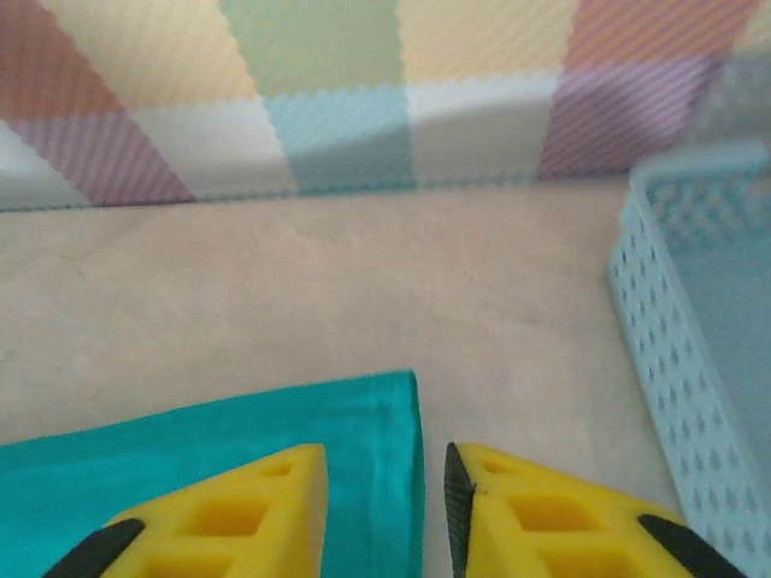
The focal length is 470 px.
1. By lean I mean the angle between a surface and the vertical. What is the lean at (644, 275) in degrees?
Approx. 7°.
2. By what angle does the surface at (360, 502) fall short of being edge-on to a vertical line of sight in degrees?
Approx. 79°.
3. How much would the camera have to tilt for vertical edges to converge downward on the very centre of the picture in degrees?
Approx. 26°.
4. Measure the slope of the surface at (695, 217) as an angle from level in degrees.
Approx. 83°.
